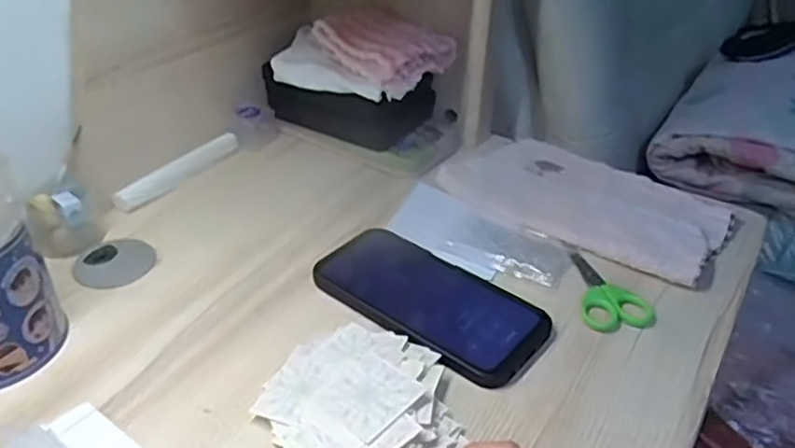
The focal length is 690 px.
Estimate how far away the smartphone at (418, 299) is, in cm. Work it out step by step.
Opposite edges: (338, 247), (530, 360)
Physical size across the view: about 15.7 cm
Size in pixels = sqrt((530 - 338)^2 + (360 - 247)^2) = 223 px
Distance = focal length * physical size / size in pixels = 690 * 15.7 / 223 = 48.6 cm
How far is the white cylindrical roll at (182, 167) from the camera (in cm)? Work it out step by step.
Opposite edges: (115, 206), (238, 139)
Physical size across the view: about 12.8 cm
Size in pixels = sqrt((238 - 115)^2 + (206 - 139)^2) = 140 px
Distance = focal length * physical size / size in pixels = 690 * 12.8 / 140 = 63.1 cm
